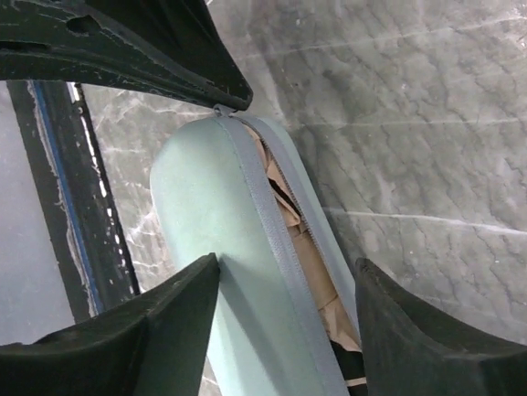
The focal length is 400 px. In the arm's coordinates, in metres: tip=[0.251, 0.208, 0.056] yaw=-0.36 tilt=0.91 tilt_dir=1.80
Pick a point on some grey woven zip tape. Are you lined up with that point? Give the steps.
Grey woven zip tape: at (271, 210)
Where the gripper would land, going straight down: (285, 267)
Offset right in the picture ≈ -0.005 m
Offset up in the picture ≈ 0.021 m
Picture right, in the arm's axes = (cos(yaw), sin(yaw)) = (cos(-0.36), sin(-0.36)) = (0.936, -0.352)
Picture up, in the arm's axes = (-sin(yaw), cos(yaw)) = (0.352, 0.936)
Move = offset right · picture right + offset up · picture up = -0.005 · (0.936, -0.352) + 0.021 · (0.352, 0.936) = (0.003, 0.021) m
New position = tip + move = (0.251, 0.208) + (0.003, 0.021) = (0.254, 0.229) m
Length of the move = √(0.003² + 0.021²) = 0.021 m
Lined up (within 0.02 m)? 0.021 ≥ 0.02, so no
